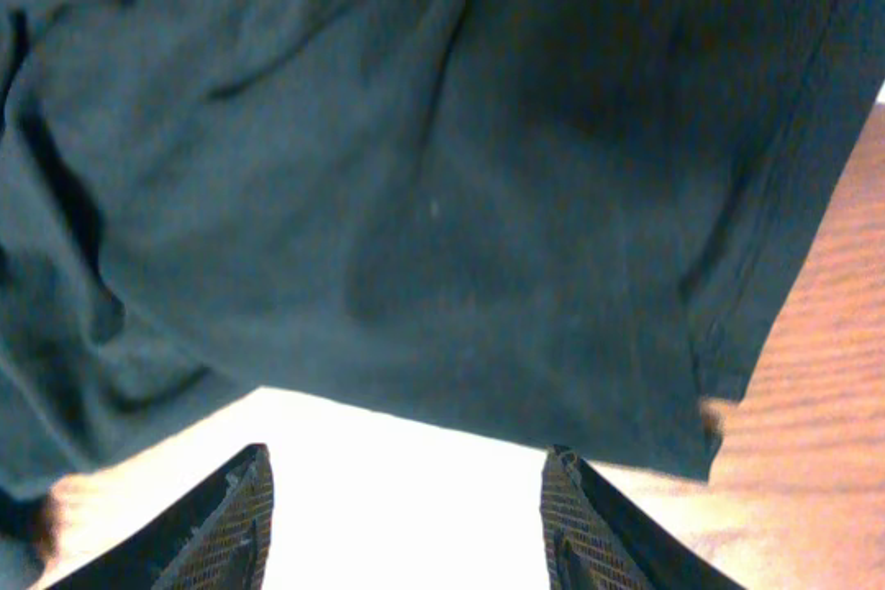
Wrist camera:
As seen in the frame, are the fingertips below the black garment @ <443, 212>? yes
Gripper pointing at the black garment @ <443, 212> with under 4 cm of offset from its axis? yes
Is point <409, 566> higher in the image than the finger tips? no
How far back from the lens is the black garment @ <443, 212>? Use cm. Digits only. 20.1
